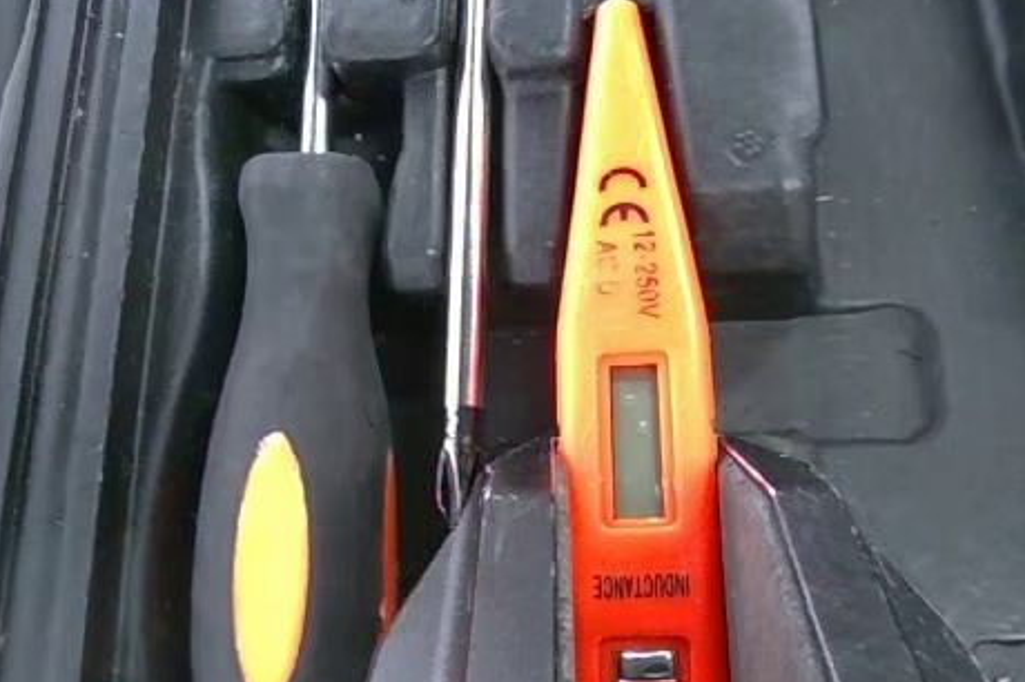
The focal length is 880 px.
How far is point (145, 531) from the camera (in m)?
0.107
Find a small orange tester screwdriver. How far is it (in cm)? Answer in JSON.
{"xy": [631, 444], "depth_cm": 9.1}
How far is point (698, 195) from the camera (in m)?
0.107
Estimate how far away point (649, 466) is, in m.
0.090
